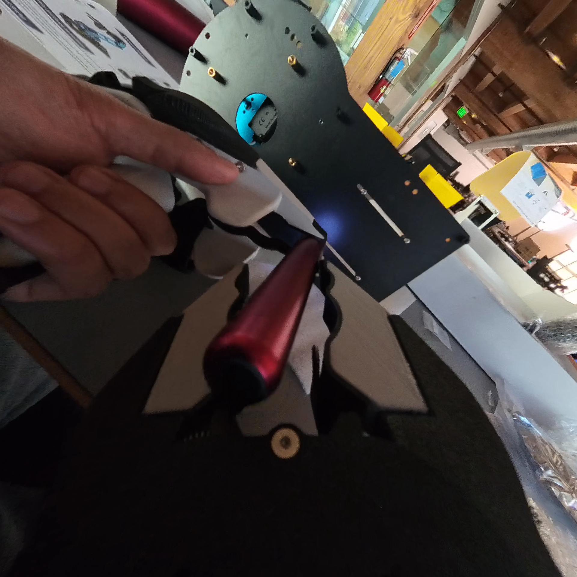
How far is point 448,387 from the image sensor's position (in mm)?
67

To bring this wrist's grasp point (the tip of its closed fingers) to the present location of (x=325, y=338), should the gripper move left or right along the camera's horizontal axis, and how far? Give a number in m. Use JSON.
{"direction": "right", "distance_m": 0.034}

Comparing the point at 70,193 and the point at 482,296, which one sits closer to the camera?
the point at 70,193

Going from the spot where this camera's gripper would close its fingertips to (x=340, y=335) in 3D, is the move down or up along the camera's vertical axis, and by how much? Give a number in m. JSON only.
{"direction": "down", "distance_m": 0.031}

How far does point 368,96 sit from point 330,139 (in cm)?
269.7

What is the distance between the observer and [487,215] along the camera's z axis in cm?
140.5

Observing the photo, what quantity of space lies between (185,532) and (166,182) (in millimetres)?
147

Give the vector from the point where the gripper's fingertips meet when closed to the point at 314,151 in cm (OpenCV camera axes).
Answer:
(2.4, -10.4, 5.8)

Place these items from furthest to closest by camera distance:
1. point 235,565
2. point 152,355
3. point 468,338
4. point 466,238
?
1. point 468,338
2. point 466,238
3. point 152,355
4. point 235,565

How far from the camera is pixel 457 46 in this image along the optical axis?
13.042 ft

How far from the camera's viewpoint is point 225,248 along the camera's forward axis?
6.31 inches

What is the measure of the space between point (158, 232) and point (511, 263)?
3.428 ft

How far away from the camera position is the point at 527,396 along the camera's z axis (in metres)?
0.380

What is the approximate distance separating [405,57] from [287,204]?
9.150 feet

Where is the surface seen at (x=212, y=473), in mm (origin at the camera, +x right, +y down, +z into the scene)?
(-15, 36, 47)

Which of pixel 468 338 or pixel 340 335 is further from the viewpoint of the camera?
pixel 468 338

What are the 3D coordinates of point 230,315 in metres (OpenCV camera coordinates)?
(-0.023, 0.010, 0.094)

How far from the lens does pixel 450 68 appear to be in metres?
4.409

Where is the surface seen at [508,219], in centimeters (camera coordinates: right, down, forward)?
(108.6, -34.2, 119.6)

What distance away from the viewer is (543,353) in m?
0.355

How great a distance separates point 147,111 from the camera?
0.127 metres

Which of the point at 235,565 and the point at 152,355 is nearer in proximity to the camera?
the point at 235,565

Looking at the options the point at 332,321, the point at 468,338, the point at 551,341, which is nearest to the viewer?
the point at 332,321

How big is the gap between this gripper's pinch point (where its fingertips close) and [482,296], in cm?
37.4

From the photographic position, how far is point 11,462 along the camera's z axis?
216 mm

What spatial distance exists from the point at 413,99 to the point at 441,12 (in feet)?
4.085

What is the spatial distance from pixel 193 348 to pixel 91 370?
77mm
